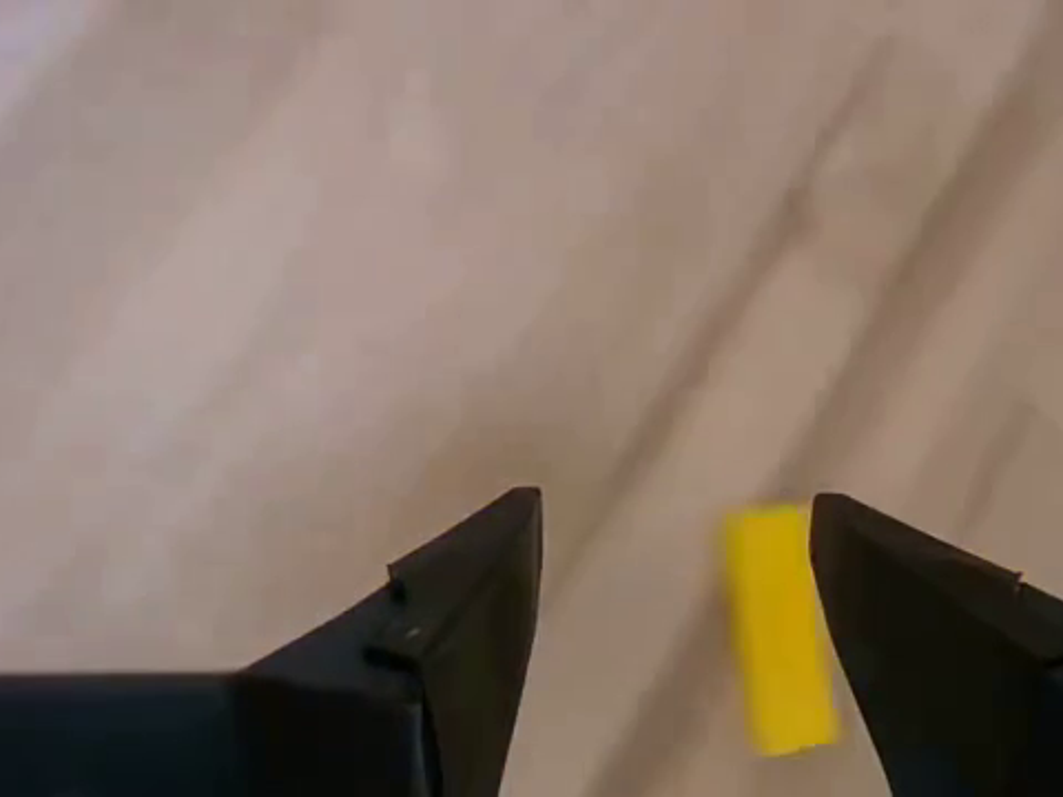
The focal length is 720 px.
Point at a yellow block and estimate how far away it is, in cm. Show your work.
Location: (791, 711)
Edge pixels: (760, 507), (797, 750)
Apparent span = √((797 − 760)² + (750 − 507)²) = 246 px
Actual span ≈ 7.6 cm
Depth = focal length × actual span / apparent span = 720 × 7.6 / 246 = 22.2 cm
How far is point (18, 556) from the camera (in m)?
0.18
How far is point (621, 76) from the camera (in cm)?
22.2
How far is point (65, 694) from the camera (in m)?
0.04
